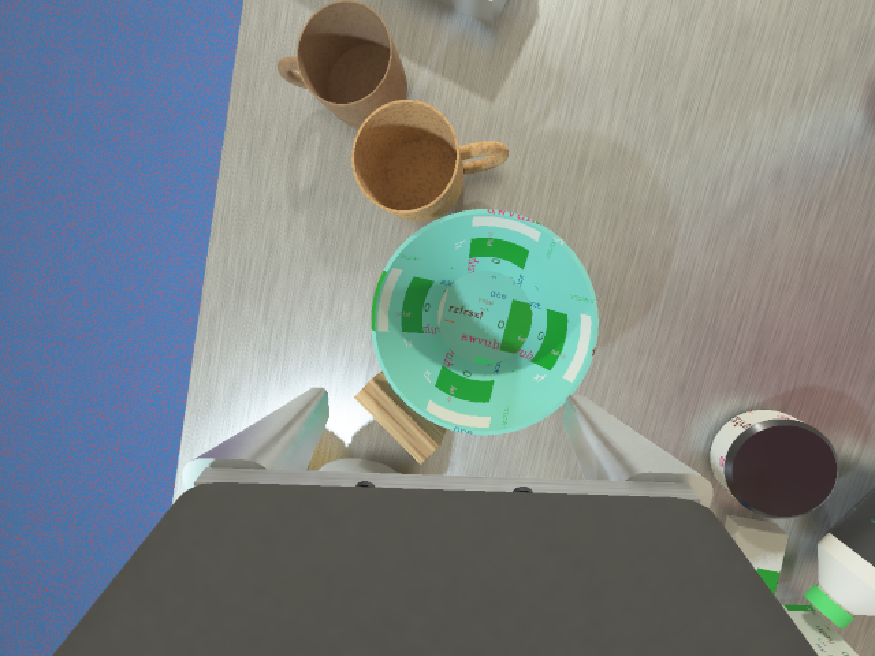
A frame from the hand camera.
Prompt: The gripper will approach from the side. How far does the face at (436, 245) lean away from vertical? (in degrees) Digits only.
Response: 29

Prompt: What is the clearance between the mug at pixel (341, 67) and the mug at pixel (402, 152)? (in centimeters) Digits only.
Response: 2

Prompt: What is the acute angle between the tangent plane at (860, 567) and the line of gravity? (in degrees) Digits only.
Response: 38

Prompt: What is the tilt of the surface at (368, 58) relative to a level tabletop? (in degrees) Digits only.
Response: 0

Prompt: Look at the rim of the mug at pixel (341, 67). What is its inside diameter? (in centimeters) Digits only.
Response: 8

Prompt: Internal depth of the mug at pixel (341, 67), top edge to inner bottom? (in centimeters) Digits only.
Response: 6

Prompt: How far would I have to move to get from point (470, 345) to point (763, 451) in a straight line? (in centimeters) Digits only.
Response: 25

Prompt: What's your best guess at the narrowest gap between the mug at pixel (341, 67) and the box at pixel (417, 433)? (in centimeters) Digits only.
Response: 22

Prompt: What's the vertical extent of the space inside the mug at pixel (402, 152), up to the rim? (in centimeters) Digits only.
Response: 8

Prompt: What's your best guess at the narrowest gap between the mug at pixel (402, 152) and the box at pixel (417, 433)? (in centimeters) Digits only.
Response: 14

